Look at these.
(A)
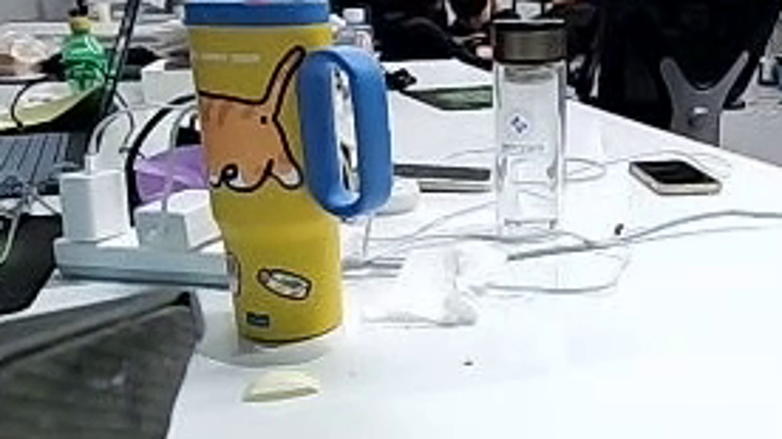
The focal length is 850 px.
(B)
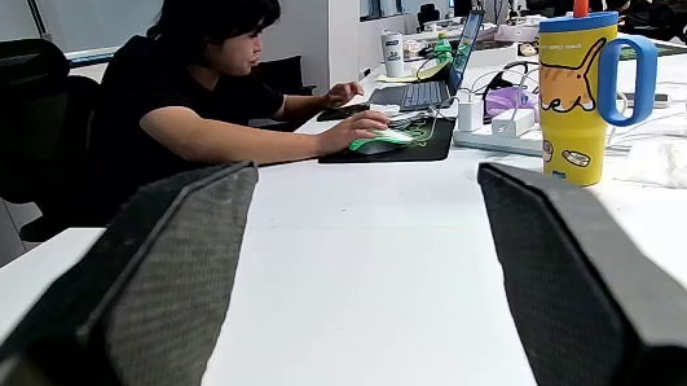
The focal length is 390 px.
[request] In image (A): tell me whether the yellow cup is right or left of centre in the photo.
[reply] Left
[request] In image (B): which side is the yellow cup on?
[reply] Right
